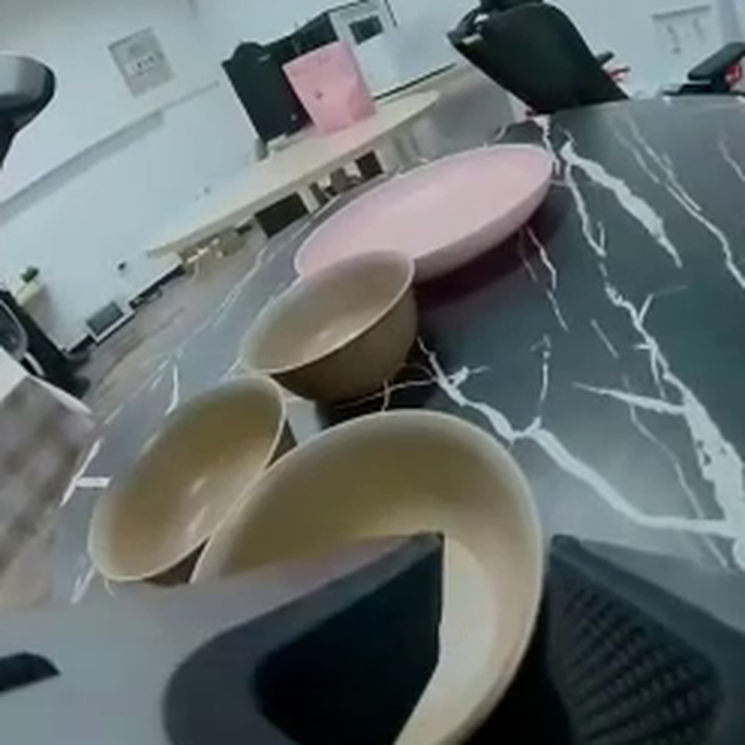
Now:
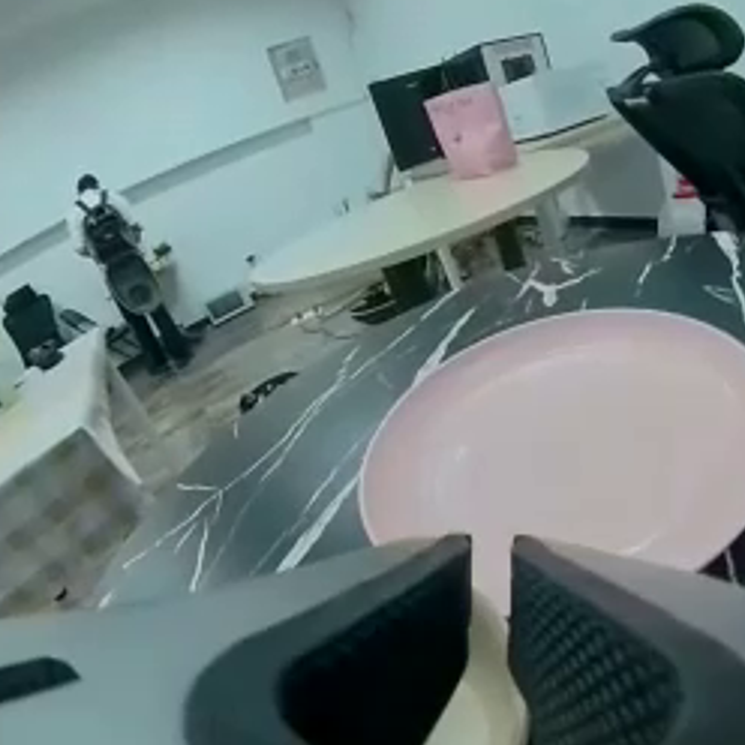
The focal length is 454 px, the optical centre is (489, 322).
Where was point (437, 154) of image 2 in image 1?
[298, 120]
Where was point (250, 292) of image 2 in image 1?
[129, 300]
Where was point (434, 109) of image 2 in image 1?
[292, 72]
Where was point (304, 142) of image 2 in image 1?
[158, 136]
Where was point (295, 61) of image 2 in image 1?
[139, 55]
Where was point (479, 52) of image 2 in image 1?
[327, 18]
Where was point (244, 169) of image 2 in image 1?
[101, 175]
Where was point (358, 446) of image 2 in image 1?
[285, 284]
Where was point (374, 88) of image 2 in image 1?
[227, 65]
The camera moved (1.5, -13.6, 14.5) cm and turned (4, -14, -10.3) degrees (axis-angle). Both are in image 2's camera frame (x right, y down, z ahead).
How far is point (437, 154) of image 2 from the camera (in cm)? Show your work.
In image 1: (298, 120)
Lens distortion: too large to triangulate
Depth by eye ≈ 228.6 cm
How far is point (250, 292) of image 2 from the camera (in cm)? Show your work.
In image 1: (129, 300)
Lens distortion: too large to triangulate
Depth by eye ≈ 419.1 cm
